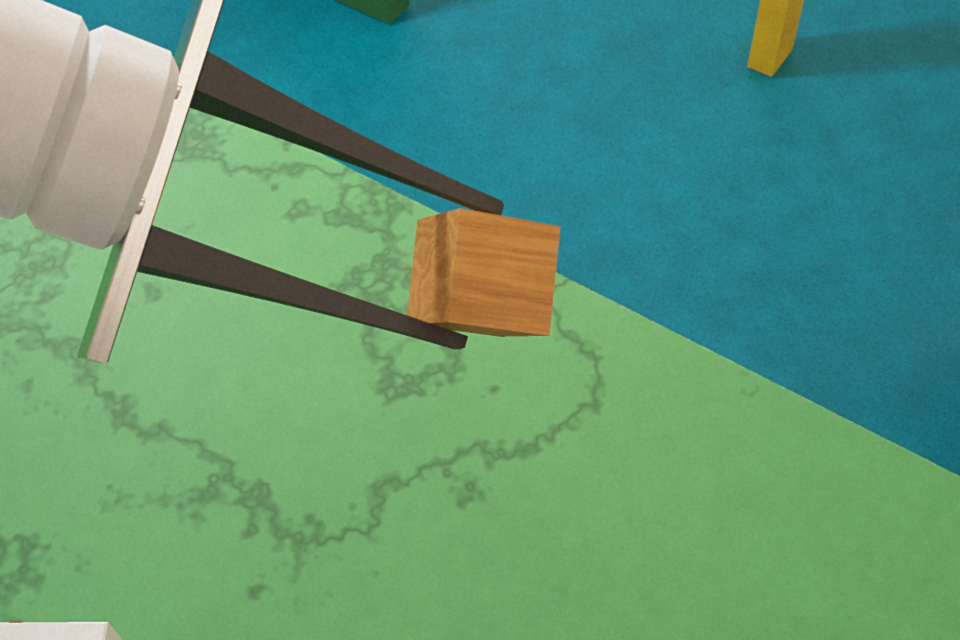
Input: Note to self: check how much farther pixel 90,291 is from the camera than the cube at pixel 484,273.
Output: Pixel 90,291 is 23.5cm farther back.
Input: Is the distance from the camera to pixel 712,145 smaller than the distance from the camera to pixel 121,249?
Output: no
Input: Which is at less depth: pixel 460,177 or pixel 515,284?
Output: That would be pixel 515,284.
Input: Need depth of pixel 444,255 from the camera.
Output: Approximately 37.0cm.
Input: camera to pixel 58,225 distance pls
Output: 32.1cm, roughly.
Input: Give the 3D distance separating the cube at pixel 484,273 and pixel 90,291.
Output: 30.8cm or so.
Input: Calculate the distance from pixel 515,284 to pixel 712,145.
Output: It comes to 134.4cm.
